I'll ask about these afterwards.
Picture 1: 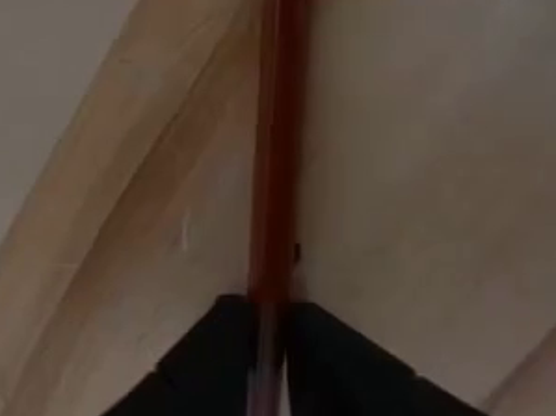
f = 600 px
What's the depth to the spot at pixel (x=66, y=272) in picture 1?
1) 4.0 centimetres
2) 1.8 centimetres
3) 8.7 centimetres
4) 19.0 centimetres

3

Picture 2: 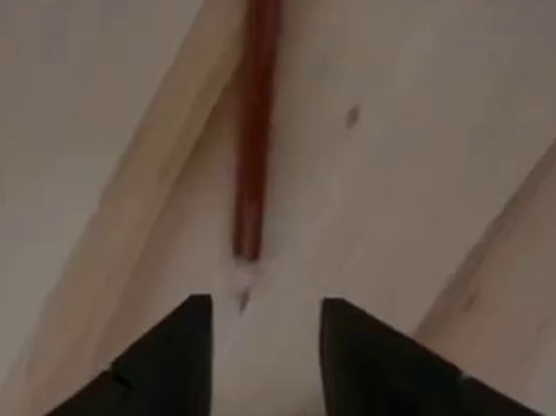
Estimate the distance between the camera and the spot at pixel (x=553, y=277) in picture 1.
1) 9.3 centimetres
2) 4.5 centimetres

1

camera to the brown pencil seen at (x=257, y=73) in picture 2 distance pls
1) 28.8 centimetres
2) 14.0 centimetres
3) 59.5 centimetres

2

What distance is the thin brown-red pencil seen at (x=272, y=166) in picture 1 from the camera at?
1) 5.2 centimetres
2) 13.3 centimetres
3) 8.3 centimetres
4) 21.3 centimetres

3

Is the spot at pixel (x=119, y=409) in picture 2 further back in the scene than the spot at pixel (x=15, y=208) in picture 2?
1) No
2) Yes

1

